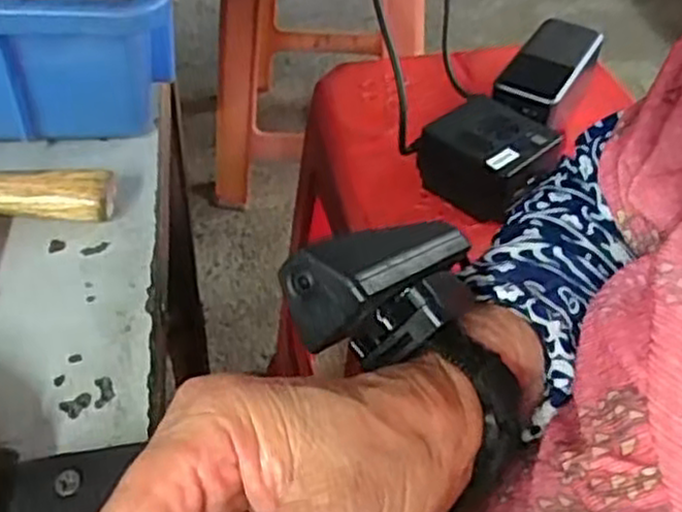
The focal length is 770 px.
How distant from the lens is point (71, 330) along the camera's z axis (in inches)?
11.45

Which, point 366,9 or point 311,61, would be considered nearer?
point 311,61

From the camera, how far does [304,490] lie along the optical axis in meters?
0.193

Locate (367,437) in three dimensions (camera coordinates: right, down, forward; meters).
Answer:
(0.007, 0.047, 0.202)

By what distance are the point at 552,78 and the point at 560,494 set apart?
42.5 centimetres

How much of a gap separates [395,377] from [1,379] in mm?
142

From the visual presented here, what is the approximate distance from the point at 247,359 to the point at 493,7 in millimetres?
1308

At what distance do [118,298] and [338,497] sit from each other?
148 mm

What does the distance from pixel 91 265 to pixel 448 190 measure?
0.318 meters

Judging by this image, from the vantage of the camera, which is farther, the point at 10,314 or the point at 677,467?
the point at 10,314

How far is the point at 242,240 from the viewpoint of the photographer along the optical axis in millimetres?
1300

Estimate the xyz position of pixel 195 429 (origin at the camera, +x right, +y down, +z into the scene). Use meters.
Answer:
(-0.036, 0.043, 0.194)

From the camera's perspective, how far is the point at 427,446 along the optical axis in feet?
0.690

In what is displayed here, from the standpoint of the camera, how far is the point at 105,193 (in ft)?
1.061

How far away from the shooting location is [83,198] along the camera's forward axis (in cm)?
32.2

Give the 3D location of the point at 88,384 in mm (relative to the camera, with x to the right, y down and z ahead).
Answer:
(-89, 45, 274)

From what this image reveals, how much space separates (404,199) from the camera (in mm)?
570

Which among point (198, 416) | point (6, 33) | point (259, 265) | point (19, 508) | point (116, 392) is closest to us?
point (198, 416)

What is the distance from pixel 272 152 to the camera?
1.311 meters

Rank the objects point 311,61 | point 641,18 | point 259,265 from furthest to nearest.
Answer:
point 641,18 → point 311,61 → point 259,265

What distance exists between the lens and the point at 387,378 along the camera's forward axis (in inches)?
8.82

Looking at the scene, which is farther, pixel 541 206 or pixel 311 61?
pixel 311 61

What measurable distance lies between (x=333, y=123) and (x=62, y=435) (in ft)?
1.428
